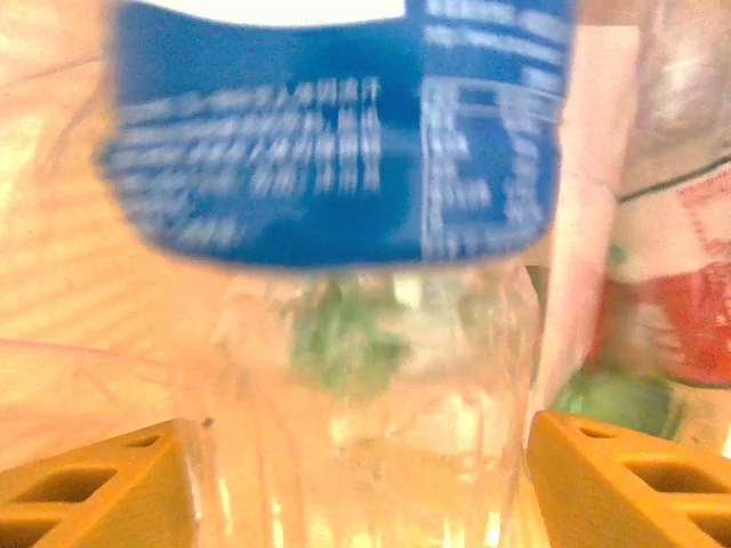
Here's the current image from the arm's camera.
Please estimate how far the surface at 70,259 lies from the surface at 541,259. Answer in a sentence. -> The surface at 70,259 and the surface at 541,259 are 11.8 cm apart.
Please estimate how far the surface at 50,486 lies from the surface at 134,448. Answer in a sentence. -> The surface at 50,486 and the surface at 134,448 are 1.3 cm apart.
Please estimate how far the surface at 137,486 lies from the surface at 570,164. Answer in a sentence. -> The surface at 137,486 and the surface at 570,164 are 10.2 cm apart.
Pick the farther one: the surface at 137,486 or the surface at 570,164. Answer in a sentence. -> Comparing how far the surface at 137,486 and the surface at 570,164 are from the camera, the farther is the surface at 570,164.
Depth estimate for the surface at 70,259, please. Answer in a sentence. -> The surface at 70,259 lies at roughly 11.6 cm from the camera.
Is the surface at 541,259 nearer the camera than the surface at 134,448, or is it the reverse? Answer in a sentence. -> Of the surface at 541,259 and the surface at 134,448, the camera is closer to the surface at 134,448.
